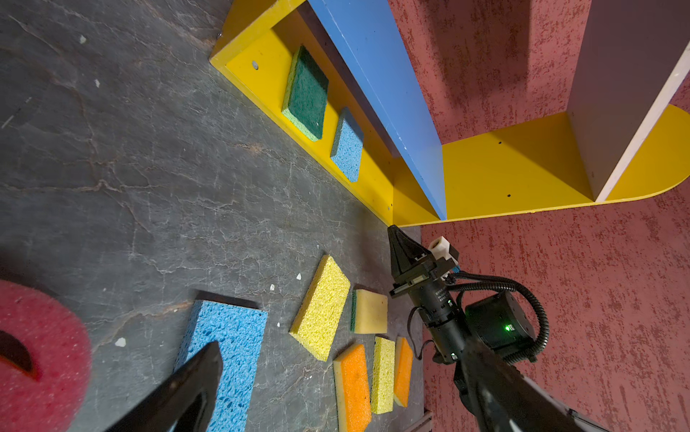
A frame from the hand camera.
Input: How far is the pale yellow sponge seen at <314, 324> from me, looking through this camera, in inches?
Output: ~13 inches
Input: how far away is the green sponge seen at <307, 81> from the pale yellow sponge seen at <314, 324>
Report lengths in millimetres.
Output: ~327 millimetres
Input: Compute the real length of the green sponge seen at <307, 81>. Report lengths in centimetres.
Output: ~12 centimetres
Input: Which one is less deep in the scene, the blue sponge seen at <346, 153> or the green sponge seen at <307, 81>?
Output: the green sponge
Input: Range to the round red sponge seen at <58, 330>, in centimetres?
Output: ~13 centimetres
